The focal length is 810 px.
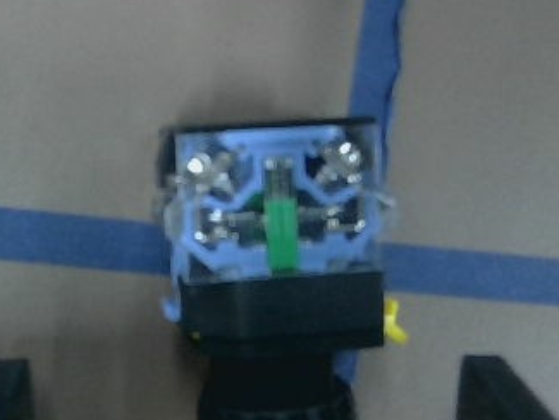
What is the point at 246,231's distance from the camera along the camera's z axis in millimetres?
130

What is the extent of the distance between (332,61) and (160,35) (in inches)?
1.34

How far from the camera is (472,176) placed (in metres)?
0.169

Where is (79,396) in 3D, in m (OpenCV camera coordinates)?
(-0.039, 0.036, 0.154)

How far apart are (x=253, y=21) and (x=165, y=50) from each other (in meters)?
0.018

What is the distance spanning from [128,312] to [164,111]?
0.040m

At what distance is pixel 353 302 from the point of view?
0.134m

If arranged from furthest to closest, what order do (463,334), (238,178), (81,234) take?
1. (463,334)
2. (81,234)
3. (238,178)

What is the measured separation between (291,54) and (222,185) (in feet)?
0.130

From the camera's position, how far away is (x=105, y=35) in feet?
0.481

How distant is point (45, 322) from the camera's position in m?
0.151

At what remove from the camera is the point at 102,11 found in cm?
14.6

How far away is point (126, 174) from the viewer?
0.495ft

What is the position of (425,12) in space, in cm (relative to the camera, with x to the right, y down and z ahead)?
(2.8, -3.9, 16.2)

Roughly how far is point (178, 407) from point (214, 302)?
0.039 m

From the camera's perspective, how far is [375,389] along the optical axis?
170 mm

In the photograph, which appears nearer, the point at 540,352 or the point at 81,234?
the point at 81,234

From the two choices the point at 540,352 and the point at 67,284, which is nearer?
the point at 67,284

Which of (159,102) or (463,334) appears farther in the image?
(463,334)

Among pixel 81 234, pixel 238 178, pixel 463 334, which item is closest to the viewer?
pixel 238 178

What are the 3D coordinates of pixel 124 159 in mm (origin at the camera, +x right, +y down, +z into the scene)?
(-29, -10, 151)

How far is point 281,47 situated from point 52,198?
0.052 meters

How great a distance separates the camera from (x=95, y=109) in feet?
0.485
